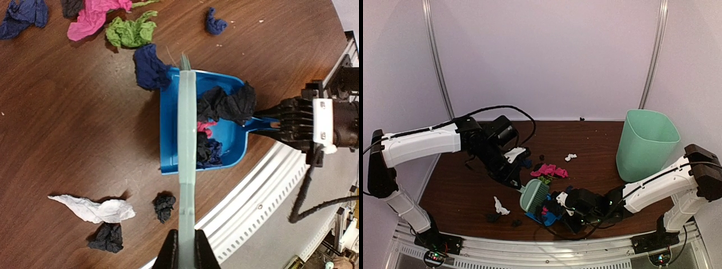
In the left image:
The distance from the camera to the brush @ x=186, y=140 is 10 cm.
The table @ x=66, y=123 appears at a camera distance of 18 cm.
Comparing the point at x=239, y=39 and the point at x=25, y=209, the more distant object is the point at x=239, y=39.
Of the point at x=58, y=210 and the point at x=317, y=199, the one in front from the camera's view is the point at x=58, y=210.
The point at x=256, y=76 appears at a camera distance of 26 cm.
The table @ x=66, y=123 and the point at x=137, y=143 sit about 8 cm from each other.
